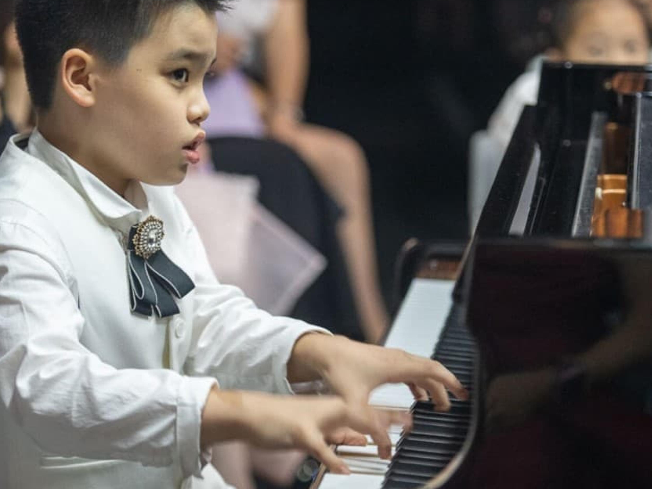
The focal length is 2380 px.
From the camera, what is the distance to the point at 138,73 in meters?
2.30

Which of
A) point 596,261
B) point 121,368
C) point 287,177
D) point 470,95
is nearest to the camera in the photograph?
point 596,261

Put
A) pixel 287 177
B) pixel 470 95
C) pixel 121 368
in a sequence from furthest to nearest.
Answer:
pixel 470 95, pixel 287 177, pixel 121 368

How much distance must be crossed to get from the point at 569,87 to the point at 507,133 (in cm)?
220

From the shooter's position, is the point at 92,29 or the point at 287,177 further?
the point at 287,177

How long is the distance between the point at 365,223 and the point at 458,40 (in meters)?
1.12

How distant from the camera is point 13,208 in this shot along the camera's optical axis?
7.39 ft

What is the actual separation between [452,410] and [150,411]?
0.52m

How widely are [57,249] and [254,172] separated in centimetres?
383

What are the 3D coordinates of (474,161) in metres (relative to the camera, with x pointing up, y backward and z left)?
(0.21, -6.06, -0.38)

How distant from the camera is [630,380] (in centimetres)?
200

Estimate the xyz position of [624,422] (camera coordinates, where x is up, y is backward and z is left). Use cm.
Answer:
(-15, -200, -25)

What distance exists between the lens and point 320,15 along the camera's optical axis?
26.1ft

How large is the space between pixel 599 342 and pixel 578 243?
9cm

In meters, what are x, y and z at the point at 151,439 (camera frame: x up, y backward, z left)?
(-0.17, -2.04, 0.15)

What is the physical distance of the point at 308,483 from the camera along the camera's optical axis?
13.5ft

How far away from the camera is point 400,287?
12.3 feet

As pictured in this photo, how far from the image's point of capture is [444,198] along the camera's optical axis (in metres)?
8.23

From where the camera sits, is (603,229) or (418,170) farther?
(418,170)

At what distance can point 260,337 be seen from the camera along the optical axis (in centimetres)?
254

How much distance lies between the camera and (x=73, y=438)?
2076 mm

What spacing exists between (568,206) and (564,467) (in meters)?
0.68
